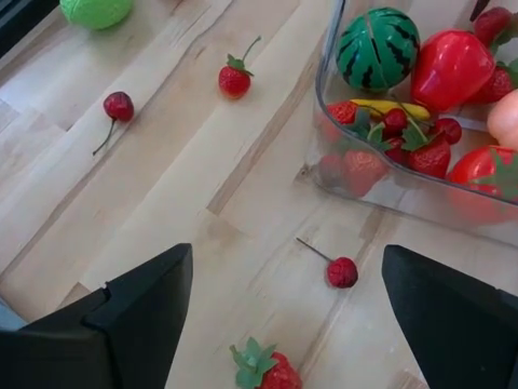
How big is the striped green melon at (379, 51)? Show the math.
Actual size: about 5.9 cm
Opposite edges: (350, 22), (405, 77)
Size in the image = sqrt((405 - 350)^2 + (77 - 22)^2) = 78 px
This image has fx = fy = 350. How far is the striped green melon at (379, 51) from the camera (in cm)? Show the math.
Depth = focal length * actual size / size in the image = 350 * 5.9 / 78 = 26.5 cm
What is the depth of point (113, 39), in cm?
31.2
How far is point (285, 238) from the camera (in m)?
0.264
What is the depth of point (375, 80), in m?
0.267
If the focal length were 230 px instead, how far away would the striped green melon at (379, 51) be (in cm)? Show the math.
Depth = focal length * actual size / size in the image = 230 * 5.9 / 78 = 17.4 cm
